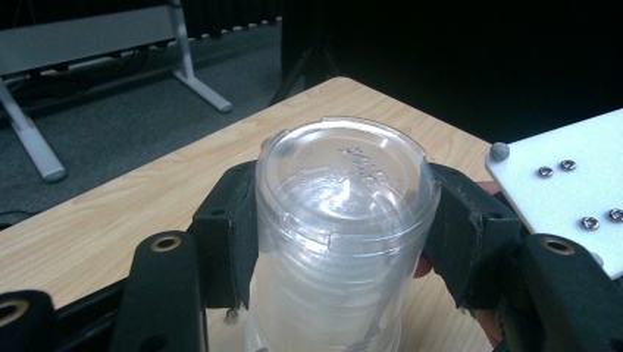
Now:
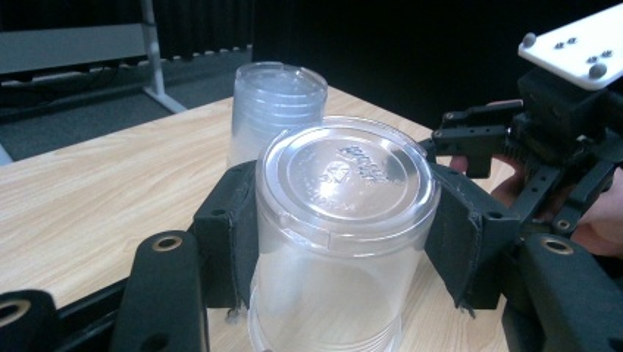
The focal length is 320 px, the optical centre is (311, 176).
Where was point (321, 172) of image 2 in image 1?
moved
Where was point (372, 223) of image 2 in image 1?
moved
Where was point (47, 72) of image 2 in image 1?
[82, 59]
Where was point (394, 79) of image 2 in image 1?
[440, 63]
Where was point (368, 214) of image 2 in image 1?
moved
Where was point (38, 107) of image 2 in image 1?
[76, 97]
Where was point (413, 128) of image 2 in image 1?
[470, 142]
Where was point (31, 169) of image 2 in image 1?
[50, 224]
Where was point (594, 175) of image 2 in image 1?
out of view
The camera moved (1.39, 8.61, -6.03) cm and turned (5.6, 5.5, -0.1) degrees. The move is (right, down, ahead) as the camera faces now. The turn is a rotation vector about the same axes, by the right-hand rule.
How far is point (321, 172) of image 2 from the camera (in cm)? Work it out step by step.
Same point in image 1: it moved, so can't triangulate
Depth by eye ≈ 8.9 cm
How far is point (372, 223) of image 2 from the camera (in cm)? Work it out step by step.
Same point in image 1: it moved, so can't triangulate
Depth by eye ≈ 7.6 cm
